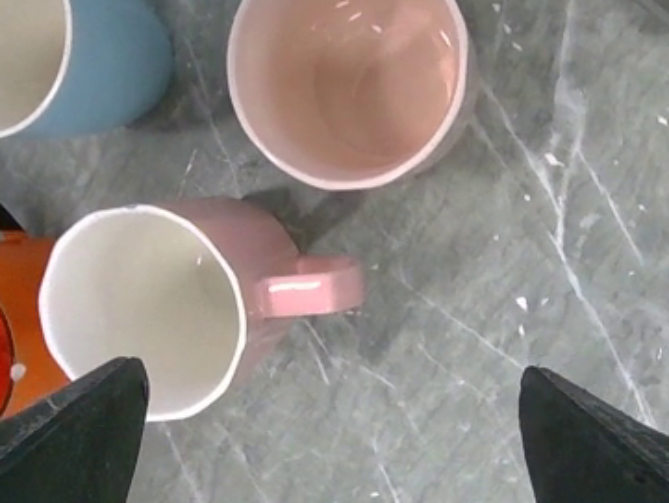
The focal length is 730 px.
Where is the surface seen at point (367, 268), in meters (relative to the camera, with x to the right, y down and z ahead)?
(0.017, 0.008, 0.359)

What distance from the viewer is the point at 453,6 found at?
0.249 metres

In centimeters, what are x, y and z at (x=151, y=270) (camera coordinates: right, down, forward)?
(-8.4, 0.9, 33.3)

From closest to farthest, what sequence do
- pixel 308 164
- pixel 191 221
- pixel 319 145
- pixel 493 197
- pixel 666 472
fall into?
pixel 666 472
pixel 191 221
pixel 308 164
pixel 319 145
pixel 493 197

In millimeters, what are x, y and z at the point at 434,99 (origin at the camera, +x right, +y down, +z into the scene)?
(46, -69, 337)

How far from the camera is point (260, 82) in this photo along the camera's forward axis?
0.288 meters

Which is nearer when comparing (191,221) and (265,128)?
(191,221)

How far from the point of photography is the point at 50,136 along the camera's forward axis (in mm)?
306

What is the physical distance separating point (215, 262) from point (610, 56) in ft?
0.694

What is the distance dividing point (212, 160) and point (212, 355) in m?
0.101

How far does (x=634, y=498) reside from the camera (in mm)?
95

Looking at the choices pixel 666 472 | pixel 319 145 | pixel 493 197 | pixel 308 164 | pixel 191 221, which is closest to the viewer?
pixel 666 472

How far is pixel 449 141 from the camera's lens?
29.6 cm

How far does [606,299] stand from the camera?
0.332 metres

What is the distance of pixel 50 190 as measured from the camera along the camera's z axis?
0.398 m

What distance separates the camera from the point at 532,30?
0.326 meters

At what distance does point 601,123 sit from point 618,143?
12 mm

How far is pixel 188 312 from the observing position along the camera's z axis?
36.9 centimetres

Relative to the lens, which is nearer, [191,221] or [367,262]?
[191,221]

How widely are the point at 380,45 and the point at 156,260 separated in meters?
0.143

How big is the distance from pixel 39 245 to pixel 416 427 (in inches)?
8.48

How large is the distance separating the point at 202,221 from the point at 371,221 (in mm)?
111

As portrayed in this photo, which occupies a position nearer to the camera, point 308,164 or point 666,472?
point 666,472
